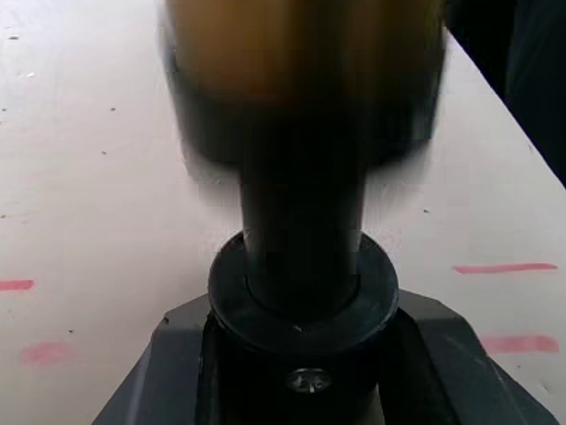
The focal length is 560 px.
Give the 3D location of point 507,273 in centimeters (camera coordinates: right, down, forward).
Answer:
(4.9, 1.3, 12.4)

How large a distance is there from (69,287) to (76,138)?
0.053 m

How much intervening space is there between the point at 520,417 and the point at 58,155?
12.0 cm

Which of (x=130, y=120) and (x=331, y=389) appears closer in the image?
(x=331, y=389)

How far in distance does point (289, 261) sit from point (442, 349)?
2.3 cm

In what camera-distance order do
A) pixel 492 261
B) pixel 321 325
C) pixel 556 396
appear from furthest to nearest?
pixel 492 261 > pixel 556 396 > pixel 321 325

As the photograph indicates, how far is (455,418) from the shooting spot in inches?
2.47

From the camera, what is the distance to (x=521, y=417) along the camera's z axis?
0.208ft

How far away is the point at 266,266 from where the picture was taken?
0.073 meters

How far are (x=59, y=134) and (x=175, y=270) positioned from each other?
0.060 metres

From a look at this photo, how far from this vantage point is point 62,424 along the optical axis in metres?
0.087

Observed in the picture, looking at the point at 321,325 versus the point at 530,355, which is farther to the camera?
the point at 530,355

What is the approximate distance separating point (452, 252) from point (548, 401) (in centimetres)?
3.7

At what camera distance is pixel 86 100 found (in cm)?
16.1

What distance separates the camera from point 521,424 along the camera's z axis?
0.206ft

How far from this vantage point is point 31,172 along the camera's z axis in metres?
0.134

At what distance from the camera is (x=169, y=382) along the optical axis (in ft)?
0.221

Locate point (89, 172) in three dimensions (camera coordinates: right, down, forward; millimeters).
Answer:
(-48, -10, 136)

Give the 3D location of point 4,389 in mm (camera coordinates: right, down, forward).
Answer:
(-48, 30, 90)

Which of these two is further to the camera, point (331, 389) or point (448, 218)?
point (448, 218)

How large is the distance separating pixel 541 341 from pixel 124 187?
97 millimetres

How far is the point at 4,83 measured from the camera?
0.163 metres

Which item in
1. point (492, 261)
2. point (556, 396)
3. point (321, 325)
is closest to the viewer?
point (321, 325)
